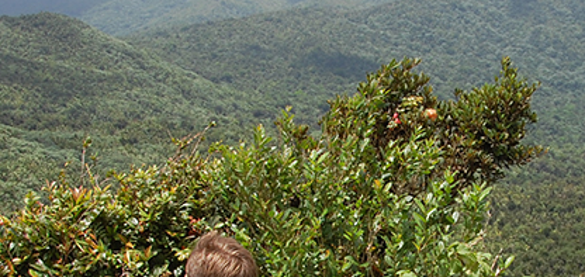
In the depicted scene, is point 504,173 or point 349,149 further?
point 504,173

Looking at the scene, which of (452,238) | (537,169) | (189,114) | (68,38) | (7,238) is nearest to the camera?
(452,238)

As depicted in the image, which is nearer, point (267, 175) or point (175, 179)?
point (267, 175)

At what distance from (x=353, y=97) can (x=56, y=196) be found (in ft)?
5.88

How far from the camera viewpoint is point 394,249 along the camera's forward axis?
2.93 m

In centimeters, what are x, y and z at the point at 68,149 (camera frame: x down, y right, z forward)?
(80, -1352, 4464)

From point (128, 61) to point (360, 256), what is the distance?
76.1m

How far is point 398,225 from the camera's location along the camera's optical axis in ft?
9.81

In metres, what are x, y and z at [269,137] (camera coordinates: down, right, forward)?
(0.00, -0.09, 3.09)

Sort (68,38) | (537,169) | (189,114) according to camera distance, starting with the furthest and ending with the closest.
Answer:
(68,38) → (189,114) → (537,169)

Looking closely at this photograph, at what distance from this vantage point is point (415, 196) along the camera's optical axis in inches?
140

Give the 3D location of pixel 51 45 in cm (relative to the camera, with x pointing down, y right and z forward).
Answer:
(-937, -2411, 7507)

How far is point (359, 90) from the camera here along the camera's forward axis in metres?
4.19

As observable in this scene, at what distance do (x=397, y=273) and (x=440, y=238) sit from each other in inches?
10.2

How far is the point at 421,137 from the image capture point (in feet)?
12.7

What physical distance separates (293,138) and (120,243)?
1.08 m

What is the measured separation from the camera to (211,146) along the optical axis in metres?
3.73

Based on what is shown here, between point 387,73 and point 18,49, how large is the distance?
239 feet

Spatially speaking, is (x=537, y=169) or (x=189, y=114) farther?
(x=189, y=114)

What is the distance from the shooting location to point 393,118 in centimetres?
425

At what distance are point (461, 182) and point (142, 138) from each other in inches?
1908

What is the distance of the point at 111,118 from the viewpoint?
2290 inches

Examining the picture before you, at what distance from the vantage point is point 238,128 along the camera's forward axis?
5792cm
